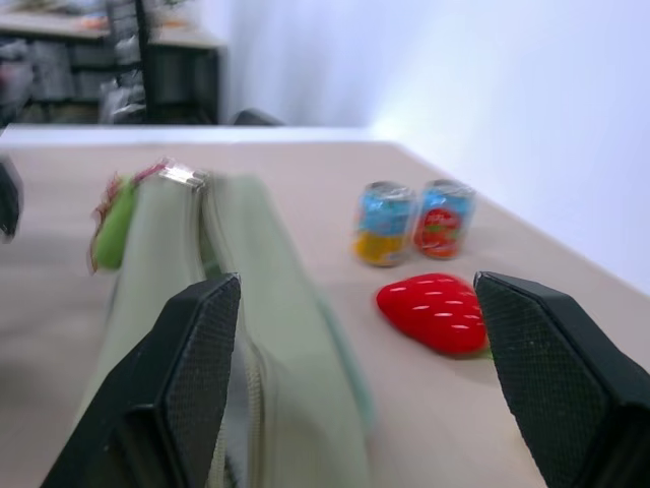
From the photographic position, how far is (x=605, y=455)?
0.200 feet

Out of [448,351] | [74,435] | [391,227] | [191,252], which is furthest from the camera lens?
[391,227]

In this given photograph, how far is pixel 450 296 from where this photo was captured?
377 millimetres

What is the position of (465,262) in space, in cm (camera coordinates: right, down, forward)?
(18.7, 2.5, 51.4)

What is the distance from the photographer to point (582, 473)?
2.53 inches

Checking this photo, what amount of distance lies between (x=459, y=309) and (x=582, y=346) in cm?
31.5

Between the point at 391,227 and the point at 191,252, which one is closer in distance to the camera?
the point at 191,252

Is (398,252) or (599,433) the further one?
(398,252)

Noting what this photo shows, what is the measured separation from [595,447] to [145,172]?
0.257 meters

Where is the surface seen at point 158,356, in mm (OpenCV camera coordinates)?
(-26, 18, 65)

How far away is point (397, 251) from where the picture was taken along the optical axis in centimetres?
47.8

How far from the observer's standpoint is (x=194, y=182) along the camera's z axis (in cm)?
24.9

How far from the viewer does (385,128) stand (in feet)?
3.096

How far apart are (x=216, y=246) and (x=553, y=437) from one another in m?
0.181

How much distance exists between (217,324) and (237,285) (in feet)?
0.062

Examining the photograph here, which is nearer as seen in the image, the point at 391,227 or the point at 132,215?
the point at 132,215

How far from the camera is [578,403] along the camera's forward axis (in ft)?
0.209

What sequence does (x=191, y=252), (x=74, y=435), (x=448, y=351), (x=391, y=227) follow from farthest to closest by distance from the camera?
(x=391, y=227) → (x=448, y=351) → (x=191, y=252) → (x=74, y=435)

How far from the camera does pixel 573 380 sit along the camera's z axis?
65 millimetres

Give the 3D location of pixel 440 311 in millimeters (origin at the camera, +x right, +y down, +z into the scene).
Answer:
(110, 62, 367)

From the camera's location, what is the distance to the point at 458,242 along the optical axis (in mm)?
521

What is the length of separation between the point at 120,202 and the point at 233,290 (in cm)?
19.1

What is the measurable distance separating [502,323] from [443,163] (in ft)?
2.518
